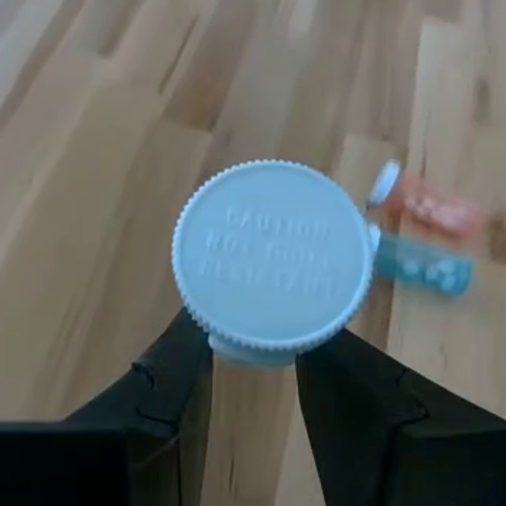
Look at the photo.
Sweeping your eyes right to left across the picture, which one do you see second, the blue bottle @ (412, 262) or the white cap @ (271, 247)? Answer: the white cap
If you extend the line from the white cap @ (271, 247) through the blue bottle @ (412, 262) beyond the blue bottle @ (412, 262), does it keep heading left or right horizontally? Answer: right
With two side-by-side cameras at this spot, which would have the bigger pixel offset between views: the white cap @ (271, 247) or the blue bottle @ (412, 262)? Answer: the white cap
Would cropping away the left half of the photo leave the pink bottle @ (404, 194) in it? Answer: yes
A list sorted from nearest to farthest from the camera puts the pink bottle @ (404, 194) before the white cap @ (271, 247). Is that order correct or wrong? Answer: wrong
